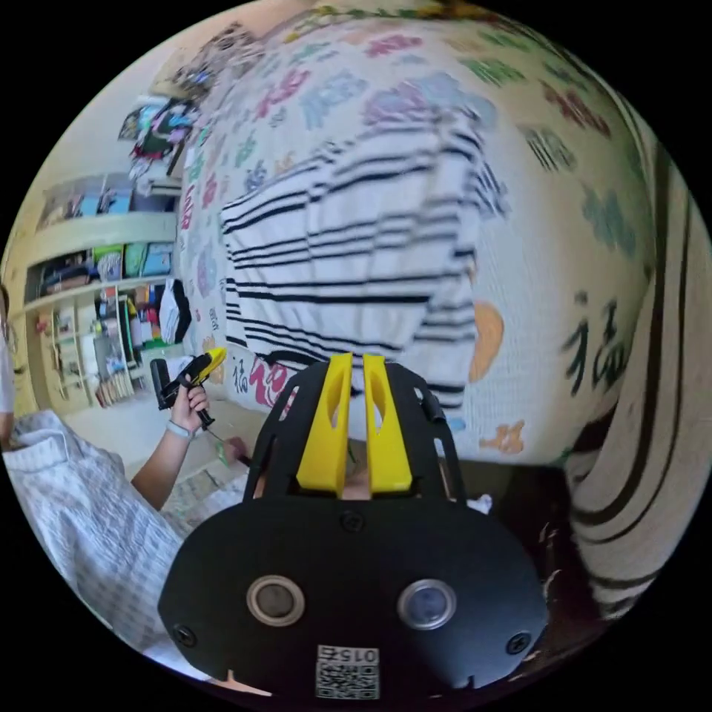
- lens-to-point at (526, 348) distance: 147 mm
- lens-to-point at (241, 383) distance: 420 mm
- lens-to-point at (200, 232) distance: 427 mm
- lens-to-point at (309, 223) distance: 231 mm
